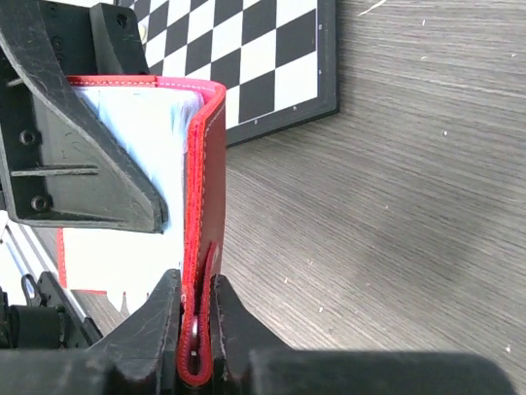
How far is the chessboard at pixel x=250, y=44 in front of your fingers, counting only the direction they point? Reply in plain English.
The forward distance from the fingertips along the gripper's pointing direction to the chessboard is 259 mm.
My fingers vs the chessboard: how far apart, left to right? Reply in plain English.
The TCP must translate sideways to align with the chessboard, by 39 mm right.
Is the gap between the fingertips and the wallet smaller than 70 mm? (Y/N)
Y
